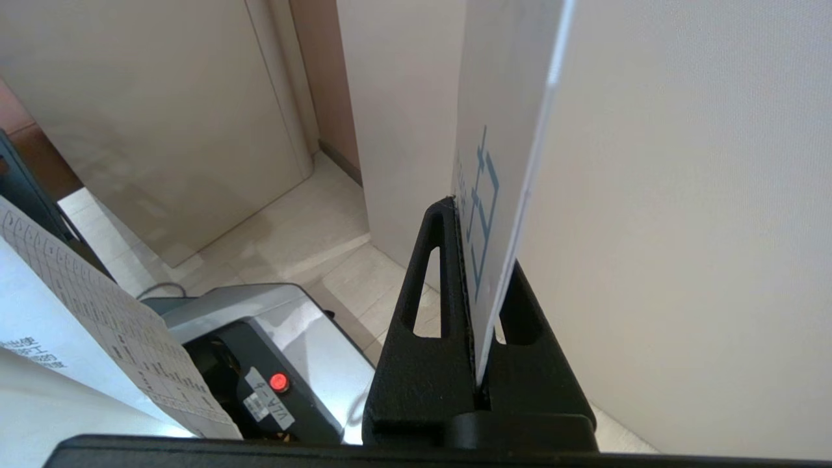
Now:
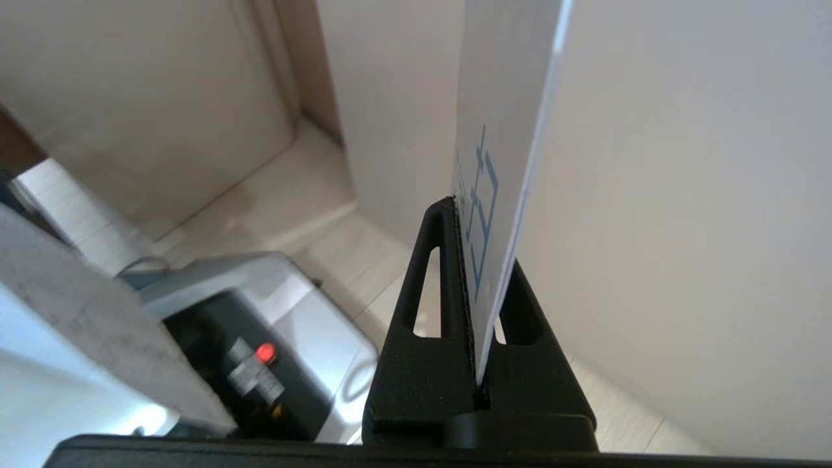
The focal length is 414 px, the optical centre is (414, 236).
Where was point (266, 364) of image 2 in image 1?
[278, 394]
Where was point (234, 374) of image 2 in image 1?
[246, 403]
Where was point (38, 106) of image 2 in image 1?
[78, 139]
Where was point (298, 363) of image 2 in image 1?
[308, 393]
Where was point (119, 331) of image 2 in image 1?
[150, 358]
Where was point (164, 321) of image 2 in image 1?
[184, 346]
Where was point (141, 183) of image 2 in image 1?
[165, 211]
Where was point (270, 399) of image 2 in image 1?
[280, 429]
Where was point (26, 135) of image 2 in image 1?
[68, 165]
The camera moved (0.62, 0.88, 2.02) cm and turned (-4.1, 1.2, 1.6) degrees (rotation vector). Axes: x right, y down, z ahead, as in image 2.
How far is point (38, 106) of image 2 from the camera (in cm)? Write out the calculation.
Match in image 1: (78, 139)
Lens distortion: small
With the camera's turn undone = (78, 139) rotated by (4.1, -1.2, -1.6) degrees = (54, 115)
Disparity in x = 54 - 38 = 16 px
Pixels from centre = 54 - 414 = -360 px
Depth = (focal length × move right - pixels from centre × move ahead) / disparity = (414 × 0.62 - (-360) × 2.02) / 16 = (256.68 - (-727.2)) / 16 = 983.88 / 16 = 61.5 cm
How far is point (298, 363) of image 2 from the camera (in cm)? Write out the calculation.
Match in image 1: (308, 393)
Lens distortion: small
With the camera's turn undone = (308, 393) rotated by (4.1, -1.2, -1.6) degrees = (305, 364)
Disparity in x = 305 - 298 = 7 px, too small to triangulate
Depth ≈ 59.4 cm
